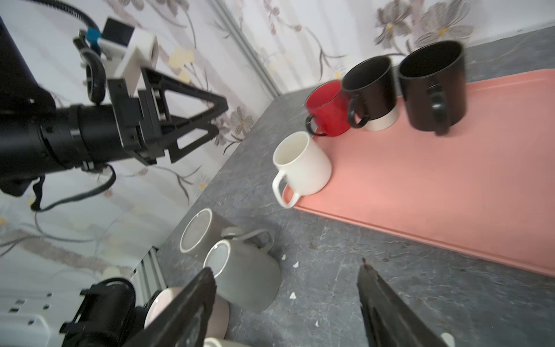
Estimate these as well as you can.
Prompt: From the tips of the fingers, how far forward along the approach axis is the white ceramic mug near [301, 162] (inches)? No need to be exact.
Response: It's 9 in.

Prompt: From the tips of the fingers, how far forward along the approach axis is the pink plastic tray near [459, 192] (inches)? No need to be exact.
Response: It's 6 in.

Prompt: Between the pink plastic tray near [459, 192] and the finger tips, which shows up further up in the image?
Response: In the image, the pink plastic tray near [459, 192] appears further up.

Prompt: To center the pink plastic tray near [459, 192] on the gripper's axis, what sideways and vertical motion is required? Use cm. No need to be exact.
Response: Move the gripper 22 cm to the right and 5 cm down.

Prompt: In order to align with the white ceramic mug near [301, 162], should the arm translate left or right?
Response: From what I can see, right.

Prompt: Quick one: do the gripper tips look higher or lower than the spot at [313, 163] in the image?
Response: The gripper tips are lower in the image.

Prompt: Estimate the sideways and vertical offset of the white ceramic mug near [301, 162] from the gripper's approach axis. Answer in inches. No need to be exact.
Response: The alignment correction needed for the white ceramic mug near [301, 162] in the gripper frame is 1 in to the right and 2 in down.

